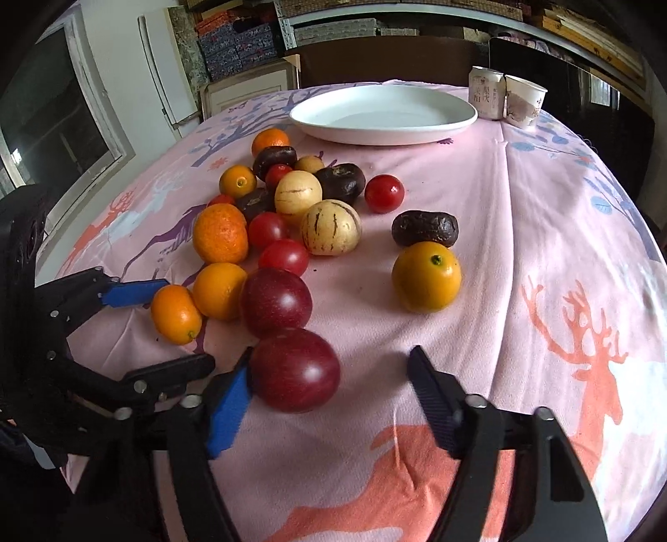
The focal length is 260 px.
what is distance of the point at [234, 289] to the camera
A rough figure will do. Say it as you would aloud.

Fourteen centimetres.

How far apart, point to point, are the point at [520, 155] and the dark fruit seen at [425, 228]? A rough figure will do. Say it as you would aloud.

Twenty-three centimetres.

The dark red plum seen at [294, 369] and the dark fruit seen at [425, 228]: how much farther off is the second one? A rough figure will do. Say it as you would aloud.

Four centimetres.

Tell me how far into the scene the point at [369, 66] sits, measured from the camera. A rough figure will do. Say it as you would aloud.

Eighty-two centimetres.

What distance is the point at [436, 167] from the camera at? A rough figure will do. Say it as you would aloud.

Twenty-two centimetres.

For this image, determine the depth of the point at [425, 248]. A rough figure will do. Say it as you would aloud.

Twelve centimetres.

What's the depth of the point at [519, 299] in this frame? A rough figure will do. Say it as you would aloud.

Twelve centimetres.

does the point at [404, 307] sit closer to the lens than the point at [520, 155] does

Yes.

